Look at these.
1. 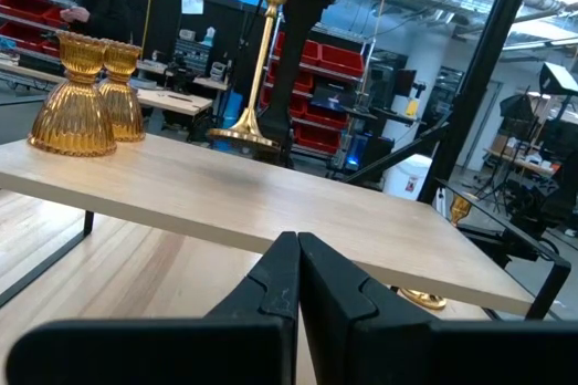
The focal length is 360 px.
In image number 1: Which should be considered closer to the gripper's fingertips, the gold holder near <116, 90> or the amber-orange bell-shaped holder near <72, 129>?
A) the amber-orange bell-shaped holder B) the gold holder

A) the amber-orange bell-shaped holder

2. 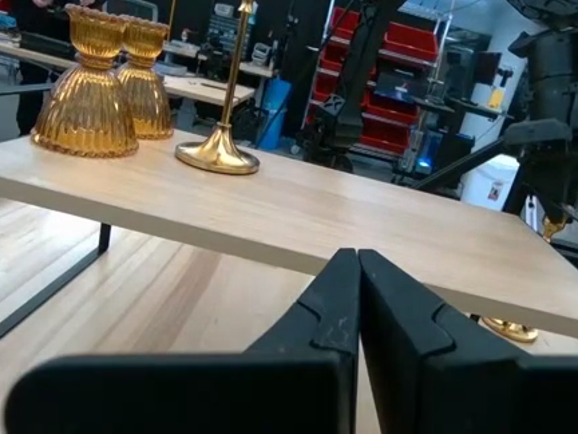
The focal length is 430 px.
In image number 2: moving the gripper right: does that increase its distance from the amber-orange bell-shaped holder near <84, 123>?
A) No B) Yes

B) Yes

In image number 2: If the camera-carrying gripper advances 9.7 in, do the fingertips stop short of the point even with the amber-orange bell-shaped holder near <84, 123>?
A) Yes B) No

B) No

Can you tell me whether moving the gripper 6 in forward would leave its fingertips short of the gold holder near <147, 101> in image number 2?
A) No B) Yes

B) Yes

